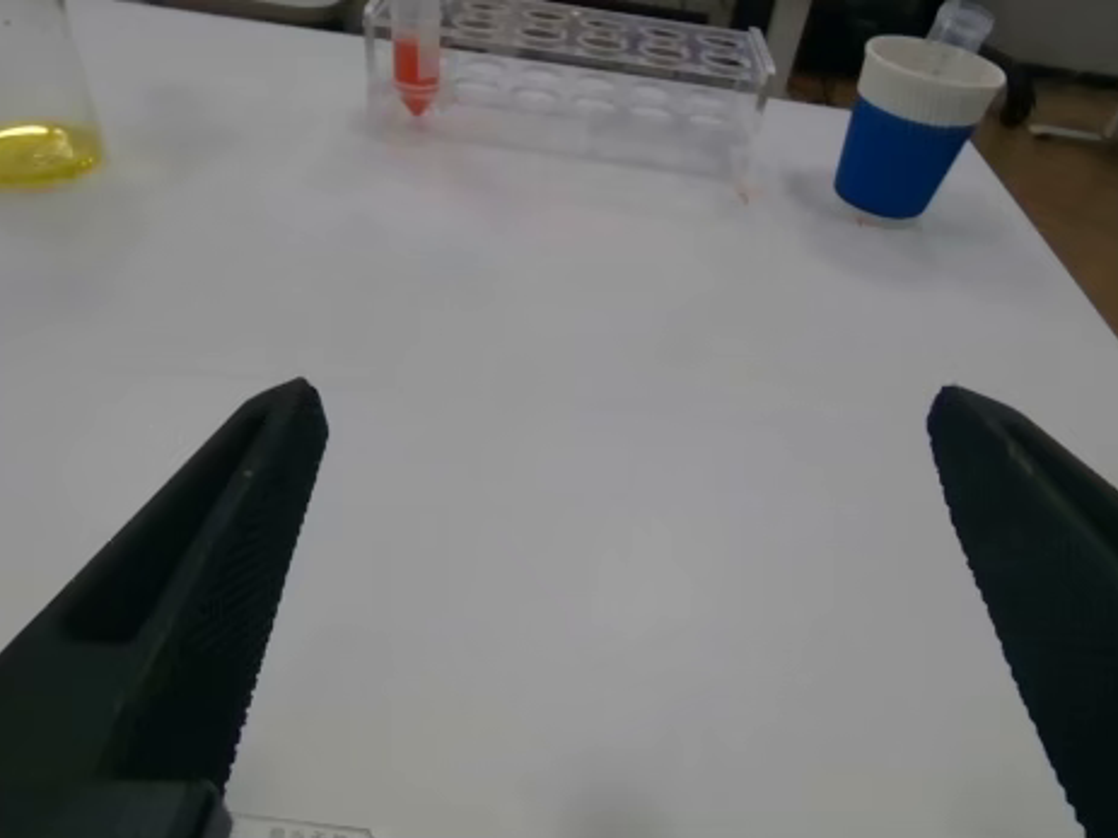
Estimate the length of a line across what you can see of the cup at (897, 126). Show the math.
Physical size ≈ 6.3 cm
Edges: (854, 117), (965, 142)
Size in the image = √((965 - 854)² + (142 - 117)²) = 114 px
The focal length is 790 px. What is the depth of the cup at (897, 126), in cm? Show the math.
Distance = focal length · physical size / size in the image = 790 · 6.3 / 114 = 43.7 cm
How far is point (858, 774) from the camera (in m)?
0.235
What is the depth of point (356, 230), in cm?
41.4
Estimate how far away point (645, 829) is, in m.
0.217
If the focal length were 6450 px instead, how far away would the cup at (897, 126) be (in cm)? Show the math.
Distance = focal length · physical size / size in the image = 6450 · 6.3 / 114 = 356.4 cm
